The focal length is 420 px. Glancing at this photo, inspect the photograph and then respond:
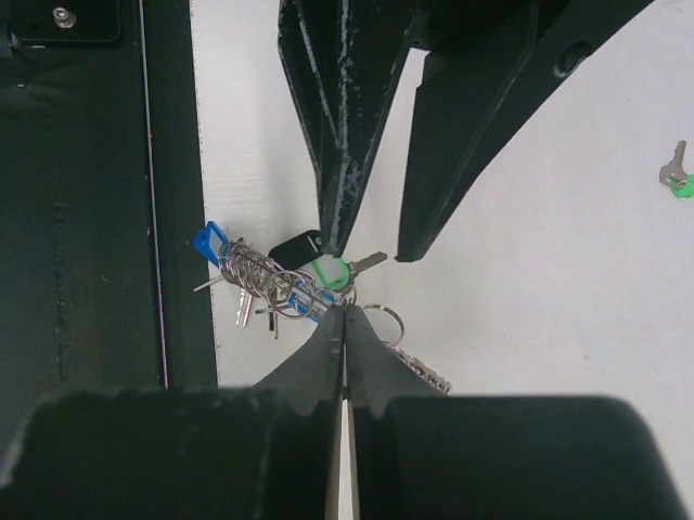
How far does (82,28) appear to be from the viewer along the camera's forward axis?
12.01 inches

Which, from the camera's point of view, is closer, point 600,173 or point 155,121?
point 155,121

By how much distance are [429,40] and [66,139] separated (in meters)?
0.273

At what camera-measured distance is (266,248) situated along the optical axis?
0.317m

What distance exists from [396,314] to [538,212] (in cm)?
15.7

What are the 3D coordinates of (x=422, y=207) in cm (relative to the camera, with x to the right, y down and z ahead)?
(2.5, -2.0, 14.5)

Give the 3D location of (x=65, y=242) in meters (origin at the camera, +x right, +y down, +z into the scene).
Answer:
(-0.194, -0.016, 0.288)

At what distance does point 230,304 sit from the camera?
308 millimetres

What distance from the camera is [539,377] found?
34.6 cm

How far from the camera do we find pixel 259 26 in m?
0.339

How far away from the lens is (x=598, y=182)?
1.248 feet

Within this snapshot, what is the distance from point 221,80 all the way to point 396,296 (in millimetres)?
216

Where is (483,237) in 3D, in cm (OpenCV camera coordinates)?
(11.2, -2.3, 35.2)

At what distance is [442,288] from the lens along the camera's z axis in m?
0.339

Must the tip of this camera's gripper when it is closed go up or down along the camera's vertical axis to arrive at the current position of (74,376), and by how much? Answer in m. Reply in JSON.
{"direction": "down", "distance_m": 0.056}

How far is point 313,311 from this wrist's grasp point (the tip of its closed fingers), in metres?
0.152

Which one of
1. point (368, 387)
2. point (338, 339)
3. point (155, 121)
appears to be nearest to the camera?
point (368, 387)

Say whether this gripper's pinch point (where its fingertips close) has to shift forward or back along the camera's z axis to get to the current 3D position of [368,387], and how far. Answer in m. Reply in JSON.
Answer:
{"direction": "back", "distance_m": 0.071}

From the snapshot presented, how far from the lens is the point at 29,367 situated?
27.5cm

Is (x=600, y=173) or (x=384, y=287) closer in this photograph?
(x=384, y=287)

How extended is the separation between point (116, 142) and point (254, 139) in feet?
0.321

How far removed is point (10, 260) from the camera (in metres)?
0.280

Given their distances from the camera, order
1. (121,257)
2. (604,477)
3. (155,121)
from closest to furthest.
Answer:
1. (604,477)
2. (121,257)
3. (155,121)

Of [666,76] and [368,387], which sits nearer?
[368,387]

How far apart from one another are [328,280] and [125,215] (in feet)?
0.500

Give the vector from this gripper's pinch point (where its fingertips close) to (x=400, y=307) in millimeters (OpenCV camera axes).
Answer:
(42, 15, 181)

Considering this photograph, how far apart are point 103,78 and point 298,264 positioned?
0.197 m
